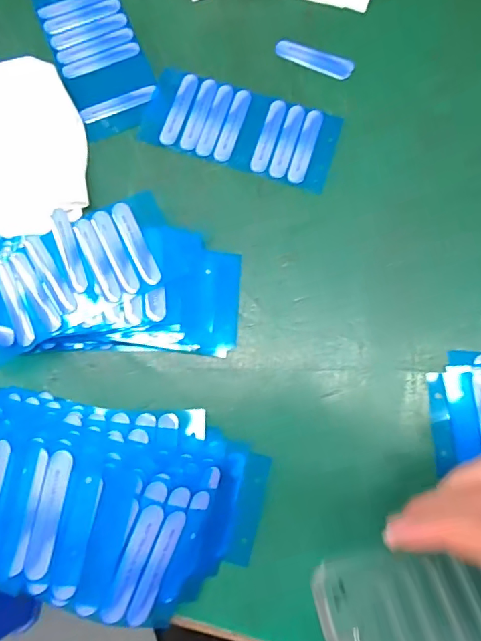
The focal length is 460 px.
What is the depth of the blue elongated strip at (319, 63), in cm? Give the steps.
Edge pixels: (275, 47), (352, 72)
Actual span ≈ 5.3 cm
Span in pixels = sqrt((352 - 275)^2 + (72 - 47)^2) = 81 px
Depth = focal length * actual span / span in pixels = 460 * 5.3 / 81 = 30.1 cm
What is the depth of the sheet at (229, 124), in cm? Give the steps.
Edge pixels: (150, 102), (333, 156)
Actual span ≈ 12.0 cm
Span in pixels = sqrt((333 - 150)^2 + (156 - 102)^2) = 191 px
Depth = focal length * actual span / span in pixels = 460 * 12.0 / 191 = 28.9 cm
